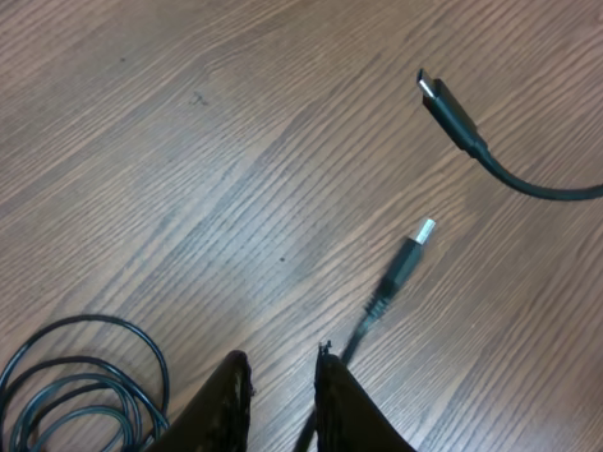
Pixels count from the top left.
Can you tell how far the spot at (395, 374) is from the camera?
37.6 cm
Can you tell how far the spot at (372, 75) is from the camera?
42.1 cm
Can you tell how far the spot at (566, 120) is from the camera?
45.5 cm
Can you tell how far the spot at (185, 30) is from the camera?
39.3 cm
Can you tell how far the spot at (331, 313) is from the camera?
37.4 cm
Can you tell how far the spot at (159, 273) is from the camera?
35.3 cm
